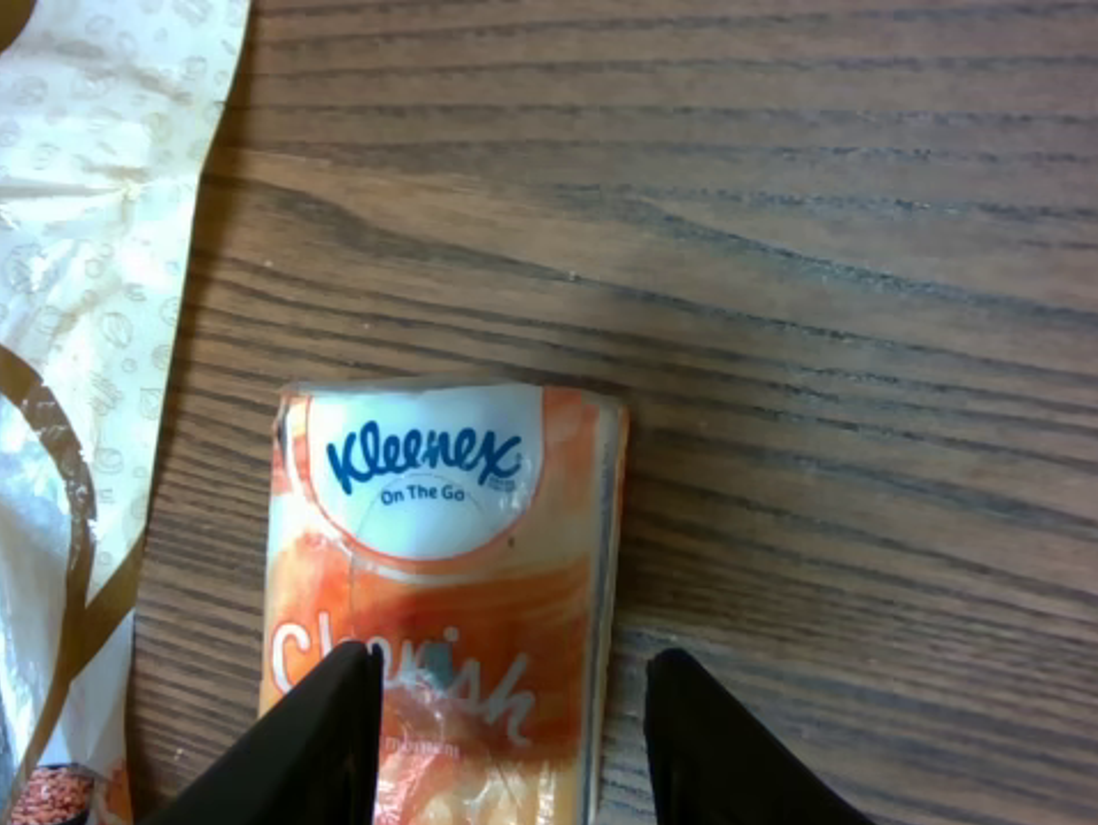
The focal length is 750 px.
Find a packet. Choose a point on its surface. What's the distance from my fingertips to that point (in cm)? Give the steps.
Where the fingertips would meet: at (517, 684), depth ≈ 9.5 cm
Packet: at (442, 550), depth ≈ 10.6 cm
Ahead = object depth - fingertip depth = 10.6 - 9.5 = 1.1 cm
Right of the fingertips ≈ -1.1 cm
Down from the fingertips ≈ -1.5 cm
Distance = √(ahead² + right² + down²) = √(1.1² + (-1.1)² + (-1.5)²) = 2.2 cm
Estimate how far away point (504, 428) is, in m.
0.105
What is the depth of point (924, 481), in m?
0.117
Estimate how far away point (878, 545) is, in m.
0.119
